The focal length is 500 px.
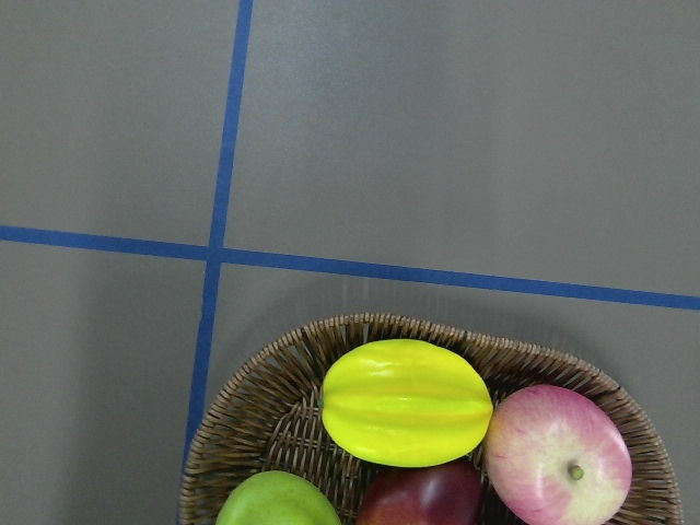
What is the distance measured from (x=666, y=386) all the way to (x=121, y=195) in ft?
1.364

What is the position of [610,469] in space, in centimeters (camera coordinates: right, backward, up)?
(14.5, -28.0, -11.7)

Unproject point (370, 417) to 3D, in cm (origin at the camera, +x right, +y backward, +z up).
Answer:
(1.1, -28.7, -8.9)

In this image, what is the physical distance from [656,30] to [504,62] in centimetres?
12.9

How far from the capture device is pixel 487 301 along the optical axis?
14.38 inches

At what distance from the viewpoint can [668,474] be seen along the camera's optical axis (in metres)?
0.315

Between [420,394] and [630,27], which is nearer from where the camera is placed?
[420,394]

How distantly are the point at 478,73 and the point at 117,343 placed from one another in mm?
324

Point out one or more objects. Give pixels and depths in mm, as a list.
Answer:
- pink apple (557,454): 278 mm
- dark red fruit (420,499): 289 mm
- yellow ribbed fruit (405,400): 288 mm
- green fruit (276,503): 279 mm

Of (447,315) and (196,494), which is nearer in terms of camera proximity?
(196,494)

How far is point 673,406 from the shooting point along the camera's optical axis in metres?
0.369

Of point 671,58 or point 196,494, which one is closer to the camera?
point 196,494

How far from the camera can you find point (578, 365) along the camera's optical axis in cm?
31.8

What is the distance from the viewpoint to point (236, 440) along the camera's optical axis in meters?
0.322

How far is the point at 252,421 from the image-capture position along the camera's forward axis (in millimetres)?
327

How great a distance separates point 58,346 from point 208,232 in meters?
0.125

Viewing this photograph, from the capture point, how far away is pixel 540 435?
280mm

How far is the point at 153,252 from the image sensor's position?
34.9cm
